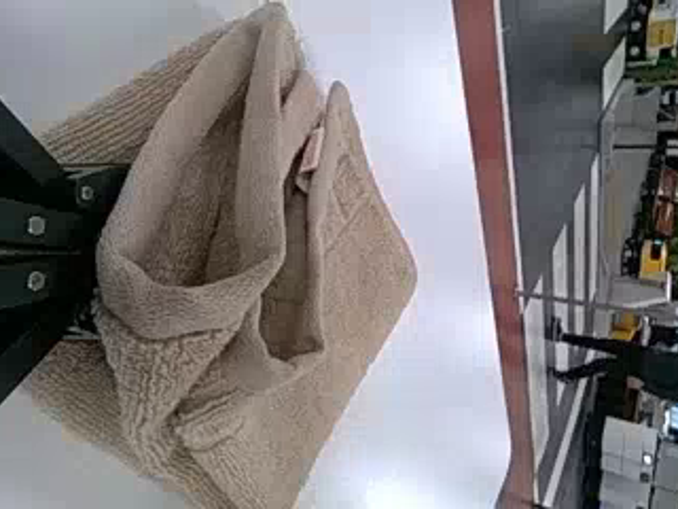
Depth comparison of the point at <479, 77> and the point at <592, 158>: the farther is the point at <592, 158>.
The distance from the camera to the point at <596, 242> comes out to 6.08 m.
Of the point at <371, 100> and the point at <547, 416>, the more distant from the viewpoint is the point at <547, 416>.
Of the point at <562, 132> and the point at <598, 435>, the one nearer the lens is the point at <562, 132>.
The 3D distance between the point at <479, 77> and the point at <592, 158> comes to 3.96 m.
